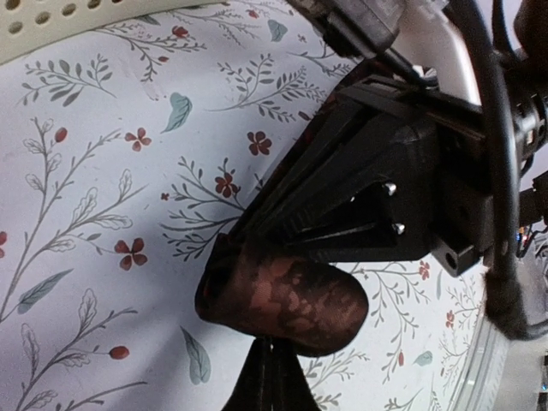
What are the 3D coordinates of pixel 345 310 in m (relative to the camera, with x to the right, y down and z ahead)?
(0.022, 0.033, 0.081)

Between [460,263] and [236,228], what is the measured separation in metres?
0.097

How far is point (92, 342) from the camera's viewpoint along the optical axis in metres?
0.091

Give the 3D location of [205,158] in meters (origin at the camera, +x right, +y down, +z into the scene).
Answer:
(-0.033, -0.022, 0.145)

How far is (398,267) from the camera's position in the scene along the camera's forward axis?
198 mm

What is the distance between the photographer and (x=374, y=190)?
108 mm

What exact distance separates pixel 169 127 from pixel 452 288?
272mm

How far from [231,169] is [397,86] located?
0.302ft

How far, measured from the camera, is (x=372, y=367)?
157mm

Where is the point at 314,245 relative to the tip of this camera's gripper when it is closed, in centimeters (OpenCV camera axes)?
(1.8, -3.3, 3.0)

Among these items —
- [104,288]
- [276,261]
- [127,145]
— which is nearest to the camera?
[276,261]

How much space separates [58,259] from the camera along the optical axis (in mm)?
94

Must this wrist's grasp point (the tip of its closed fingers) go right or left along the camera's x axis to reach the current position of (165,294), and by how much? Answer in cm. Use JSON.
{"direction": "left", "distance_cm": 4.5}

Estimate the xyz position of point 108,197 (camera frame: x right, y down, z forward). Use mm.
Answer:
(-71, -2, 113)

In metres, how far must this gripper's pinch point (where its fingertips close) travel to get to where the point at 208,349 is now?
0.037

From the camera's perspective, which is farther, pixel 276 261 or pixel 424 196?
pixel 424 196

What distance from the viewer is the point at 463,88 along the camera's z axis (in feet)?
0.274

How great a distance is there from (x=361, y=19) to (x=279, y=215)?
7.6cm

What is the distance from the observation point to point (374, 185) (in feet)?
0.349

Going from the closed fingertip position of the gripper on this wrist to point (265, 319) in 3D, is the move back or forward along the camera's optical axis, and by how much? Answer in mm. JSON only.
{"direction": "back", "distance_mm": 17}

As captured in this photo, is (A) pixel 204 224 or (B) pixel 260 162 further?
(B) pixel 260 162

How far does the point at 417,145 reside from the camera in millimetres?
88

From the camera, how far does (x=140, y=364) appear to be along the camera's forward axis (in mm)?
98

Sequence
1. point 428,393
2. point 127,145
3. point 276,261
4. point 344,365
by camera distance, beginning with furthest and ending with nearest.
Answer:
point 428,393
point 344,365
point 127,145
point 276,261

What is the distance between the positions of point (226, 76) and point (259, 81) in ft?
0.078

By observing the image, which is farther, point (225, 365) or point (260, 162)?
point (260, 162)

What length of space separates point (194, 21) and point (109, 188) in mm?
134
